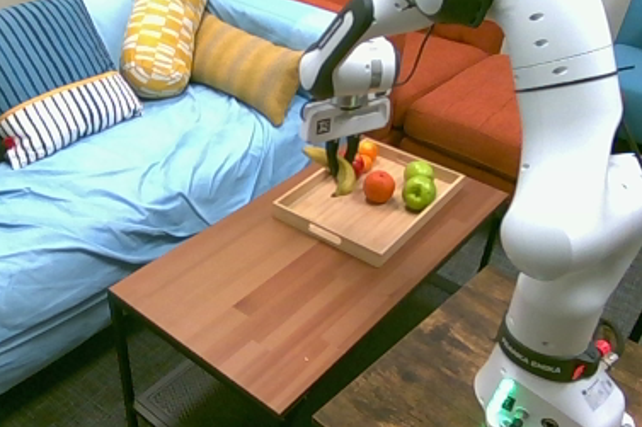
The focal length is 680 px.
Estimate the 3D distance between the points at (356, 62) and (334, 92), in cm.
6.4
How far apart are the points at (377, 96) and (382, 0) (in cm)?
35.1
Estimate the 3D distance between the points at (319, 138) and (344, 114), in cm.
7.1
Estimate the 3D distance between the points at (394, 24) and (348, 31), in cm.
7.5
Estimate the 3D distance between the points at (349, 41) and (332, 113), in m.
0.276
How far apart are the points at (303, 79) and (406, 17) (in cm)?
24.0
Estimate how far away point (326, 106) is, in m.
1.326
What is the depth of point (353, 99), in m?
1.309
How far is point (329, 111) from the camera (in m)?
1.328
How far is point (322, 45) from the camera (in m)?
1.135
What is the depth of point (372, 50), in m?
1.185
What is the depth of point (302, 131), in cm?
134.4
